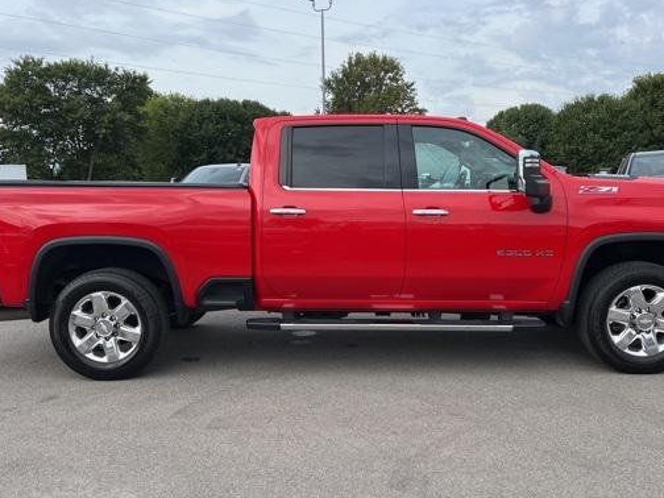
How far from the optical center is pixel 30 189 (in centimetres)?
535

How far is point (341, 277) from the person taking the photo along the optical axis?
5.34 m

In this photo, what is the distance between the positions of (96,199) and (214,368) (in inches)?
62.3

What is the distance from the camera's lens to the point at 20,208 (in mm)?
5330

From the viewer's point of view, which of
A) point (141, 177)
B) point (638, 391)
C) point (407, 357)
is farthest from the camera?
point (141, 177)

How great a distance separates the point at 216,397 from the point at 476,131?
272 cm

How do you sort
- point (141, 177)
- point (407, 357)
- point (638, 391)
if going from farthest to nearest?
point (141, 177) > point (407, 357) > point (638, 391)

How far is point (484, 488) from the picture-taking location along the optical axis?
11.5 ft

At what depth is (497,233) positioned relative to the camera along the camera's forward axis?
206 inches

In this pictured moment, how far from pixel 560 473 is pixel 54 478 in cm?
254

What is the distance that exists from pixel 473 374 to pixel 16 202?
11.8 feet

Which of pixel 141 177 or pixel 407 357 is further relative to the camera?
pixel 141 177

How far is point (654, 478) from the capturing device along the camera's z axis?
3.57 m

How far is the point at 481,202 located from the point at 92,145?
55177mm

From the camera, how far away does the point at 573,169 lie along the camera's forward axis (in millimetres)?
45445

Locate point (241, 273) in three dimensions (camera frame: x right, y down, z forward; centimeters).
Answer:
(-66, 18, 536)

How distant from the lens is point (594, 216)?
207 inches

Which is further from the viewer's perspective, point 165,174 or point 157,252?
point 165,174

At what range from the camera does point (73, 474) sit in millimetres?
3735

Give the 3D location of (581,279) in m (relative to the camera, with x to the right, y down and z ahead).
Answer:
(1.91, 0.24, 5.53)

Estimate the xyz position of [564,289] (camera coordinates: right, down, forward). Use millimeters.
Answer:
(1712, 296, 5336)

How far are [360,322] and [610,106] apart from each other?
145 feet
